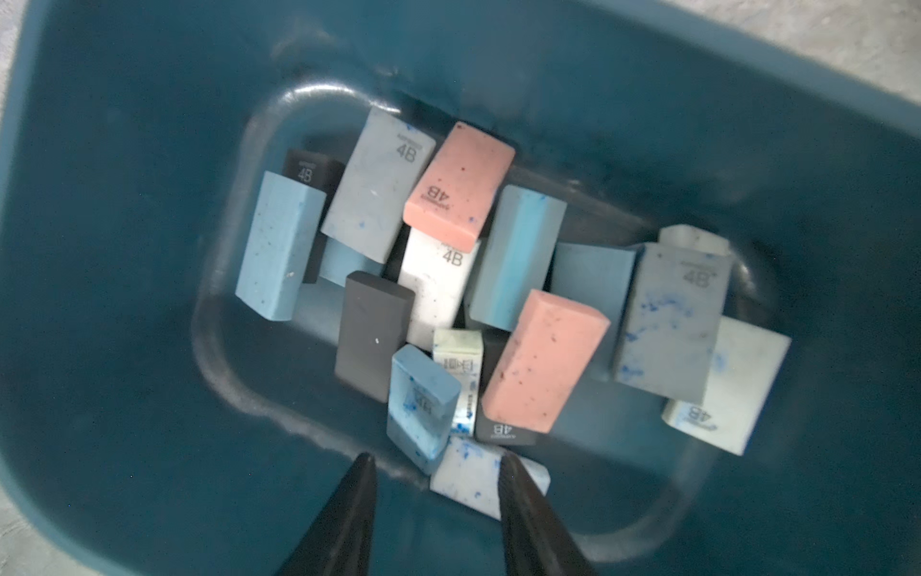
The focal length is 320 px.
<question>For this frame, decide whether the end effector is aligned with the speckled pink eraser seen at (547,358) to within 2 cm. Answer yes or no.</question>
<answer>no</answer>
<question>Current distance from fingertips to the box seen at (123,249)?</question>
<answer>12.1 cm</answer>
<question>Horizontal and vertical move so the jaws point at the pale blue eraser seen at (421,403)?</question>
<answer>left: 0.7 cm and up: 0.5 cm</answer>
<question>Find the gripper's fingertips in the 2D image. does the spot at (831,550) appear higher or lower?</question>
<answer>lower</answer>
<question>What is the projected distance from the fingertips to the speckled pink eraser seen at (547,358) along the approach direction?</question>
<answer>2.1 cm</answer>
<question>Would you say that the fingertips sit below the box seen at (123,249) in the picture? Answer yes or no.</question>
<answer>yes</answer>
